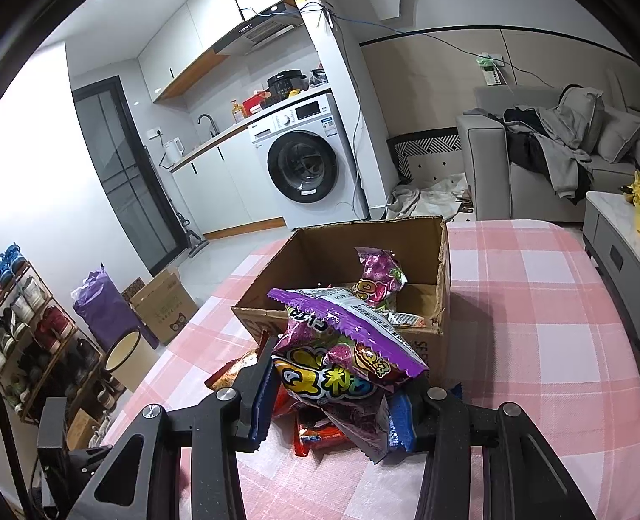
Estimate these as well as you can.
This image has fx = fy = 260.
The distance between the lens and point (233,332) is 44 cm.
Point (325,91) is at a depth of 148 cm.
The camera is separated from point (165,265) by 262 cm.
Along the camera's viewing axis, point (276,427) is 25 cm out.
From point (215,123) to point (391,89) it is 197 cm.
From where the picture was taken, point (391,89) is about 197 cm away.
